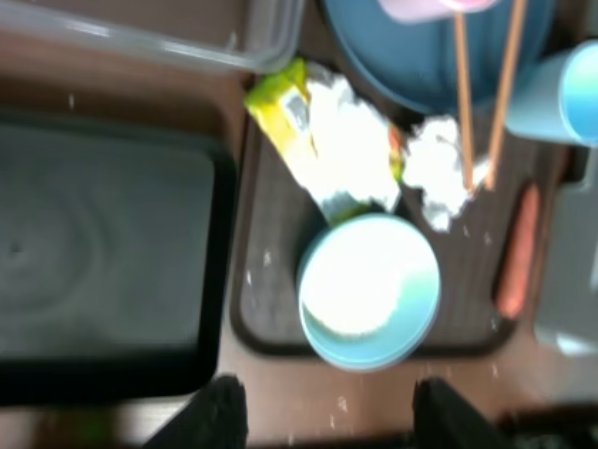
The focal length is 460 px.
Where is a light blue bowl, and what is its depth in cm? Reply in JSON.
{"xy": [376, 237], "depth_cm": 37.3}
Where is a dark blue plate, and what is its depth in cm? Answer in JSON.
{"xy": [402, 54], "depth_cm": 37.8}
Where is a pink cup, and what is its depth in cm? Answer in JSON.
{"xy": [417, 0], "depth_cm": 30.9}
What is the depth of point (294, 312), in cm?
38.5
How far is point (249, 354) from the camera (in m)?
0.376
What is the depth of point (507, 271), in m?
0.445
